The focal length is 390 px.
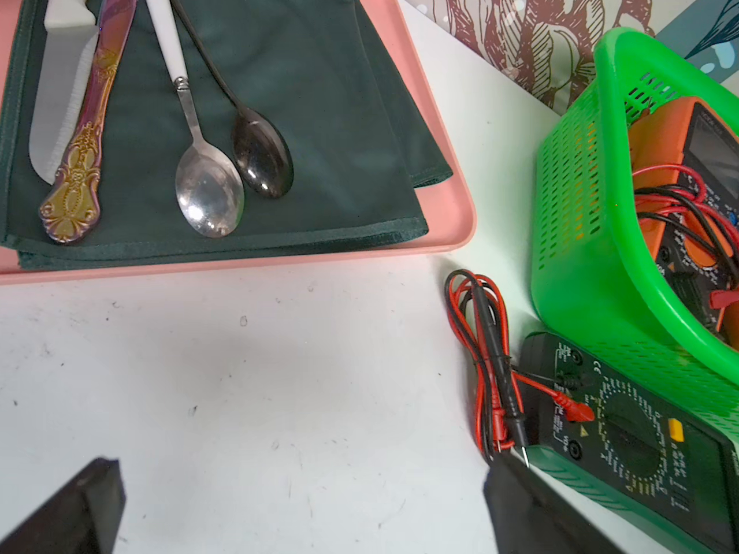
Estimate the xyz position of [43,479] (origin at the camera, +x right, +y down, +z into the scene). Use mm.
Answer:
(-131, 76, 141)

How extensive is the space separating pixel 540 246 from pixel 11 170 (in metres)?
0.337

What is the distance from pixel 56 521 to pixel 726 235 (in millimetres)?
368

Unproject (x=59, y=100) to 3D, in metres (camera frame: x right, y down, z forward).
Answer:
(-0.167, -0.089, 0.181)

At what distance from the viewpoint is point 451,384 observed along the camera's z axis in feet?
0.842

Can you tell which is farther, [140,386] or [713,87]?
[713,87]

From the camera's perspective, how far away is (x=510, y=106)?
15.93 inches

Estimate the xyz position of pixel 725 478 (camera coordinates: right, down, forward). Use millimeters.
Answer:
(231, 124, 312)

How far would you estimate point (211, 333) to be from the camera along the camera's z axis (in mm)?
192

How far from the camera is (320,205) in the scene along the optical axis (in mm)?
243

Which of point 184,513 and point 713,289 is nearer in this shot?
point 184,513

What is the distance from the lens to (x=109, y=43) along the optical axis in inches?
8.05

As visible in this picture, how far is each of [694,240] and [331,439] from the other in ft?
0.833

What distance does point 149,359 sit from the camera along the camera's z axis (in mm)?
174

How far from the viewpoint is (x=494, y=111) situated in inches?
15.25

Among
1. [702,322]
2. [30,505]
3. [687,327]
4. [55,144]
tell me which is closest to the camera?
[30,505]

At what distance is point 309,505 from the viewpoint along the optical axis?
192 millimetres

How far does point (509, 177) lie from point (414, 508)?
0.860 ft

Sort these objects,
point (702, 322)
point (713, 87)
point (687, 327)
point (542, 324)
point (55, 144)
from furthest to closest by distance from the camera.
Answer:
point (713, 87) → point (542, 324) → point (702, 322) → point (687, 327) → point (55, 144)

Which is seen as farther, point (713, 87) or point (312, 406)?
point (713, 87)

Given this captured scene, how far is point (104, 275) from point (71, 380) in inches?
1.86

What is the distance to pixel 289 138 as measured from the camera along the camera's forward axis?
247 mm

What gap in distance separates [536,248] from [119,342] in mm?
290
